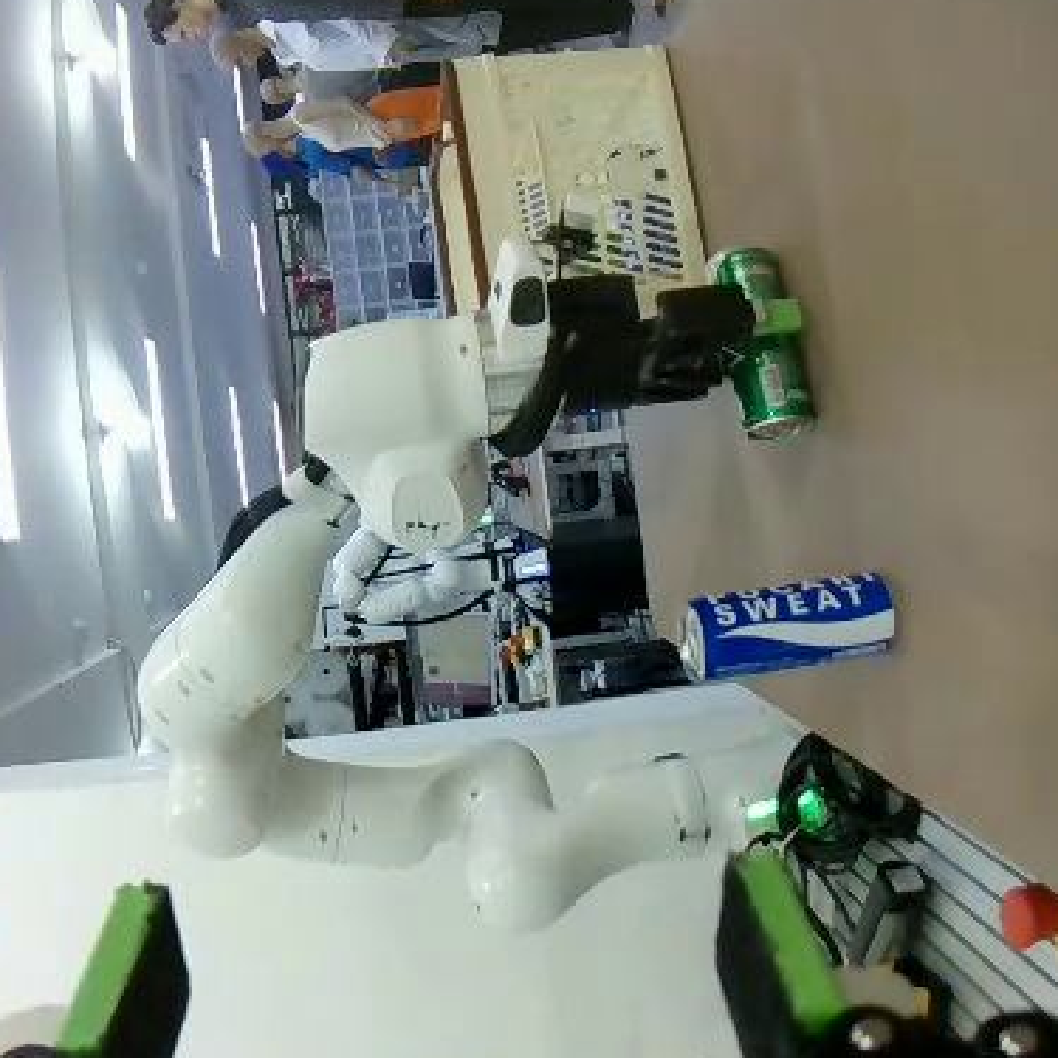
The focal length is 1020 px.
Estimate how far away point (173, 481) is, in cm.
508.6
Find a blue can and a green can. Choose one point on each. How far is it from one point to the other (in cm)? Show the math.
Blue can: pixel (757, 630), depth: about 55.8 cm
Green can: pixel (771, 382), depth: about 63.5 cm
Gap in the image plane: about 16.3 cm
Depth gap = 63.5 - 55.8 = 7.7 cm
Distance = sqrt(gap in the image plane^2 + depth gap^2) = sqrt(16.3^2 + 7.7^2) = 18.0 cm
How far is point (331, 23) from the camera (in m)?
3.49
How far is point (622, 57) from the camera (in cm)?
79.2
